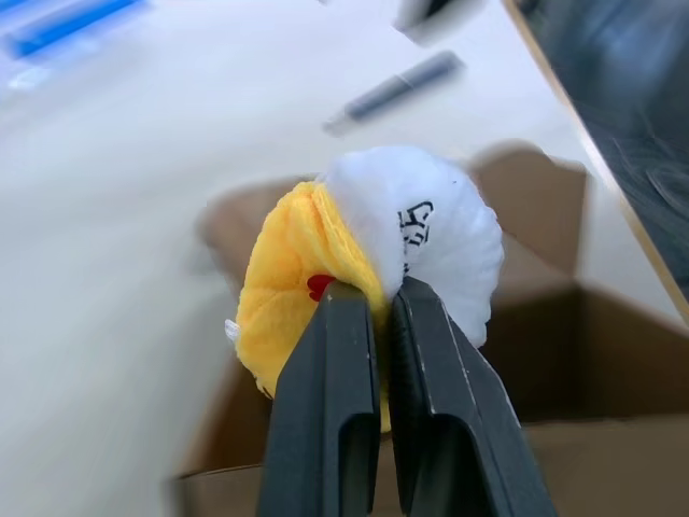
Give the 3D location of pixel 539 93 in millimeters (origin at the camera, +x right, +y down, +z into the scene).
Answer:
(161, -138, 346)

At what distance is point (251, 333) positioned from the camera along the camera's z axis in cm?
10.8

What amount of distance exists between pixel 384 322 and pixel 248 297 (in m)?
0.043

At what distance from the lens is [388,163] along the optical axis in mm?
101

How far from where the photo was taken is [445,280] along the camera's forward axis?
11.2 centimetres

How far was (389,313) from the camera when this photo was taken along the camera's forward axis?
86mm

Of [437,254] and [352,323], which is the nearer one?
[352,323]

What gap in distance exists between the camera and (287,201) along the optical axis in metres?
0.105

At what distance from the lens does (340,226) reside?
0.302 ft

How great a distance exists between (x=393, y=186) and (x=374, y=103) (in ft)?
0.933

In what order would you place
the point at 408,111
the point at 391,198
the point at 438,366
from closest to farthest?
1. the point at 438,366
2. the point at 391,198
3. the point at 408,111

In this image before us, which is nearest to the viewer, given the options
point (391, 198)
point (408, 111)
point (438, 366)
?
point (438, 366)

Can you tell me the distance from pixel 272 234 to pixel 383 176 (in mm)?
31

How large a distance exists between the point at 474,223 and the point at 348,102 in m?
0.280

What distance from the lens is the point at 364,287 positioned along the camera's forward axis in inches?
3.38

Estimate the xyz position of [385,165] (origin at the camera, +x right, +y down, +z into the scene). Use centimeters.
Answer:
(1.0, -2.2, 10.0)

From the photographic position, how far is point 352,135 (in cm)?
33.4

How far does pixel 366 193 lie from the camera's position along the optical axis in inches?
3.70

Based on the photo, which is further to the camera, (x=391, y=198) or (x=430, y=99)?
(x=430, y=99)

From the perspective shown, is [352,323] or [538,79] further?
[538,79]

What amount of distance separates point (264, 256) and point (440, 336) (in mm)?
55

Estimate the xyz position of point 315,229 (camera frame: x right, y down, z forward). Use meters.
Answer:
(-0.006, -0.007, 0.094)
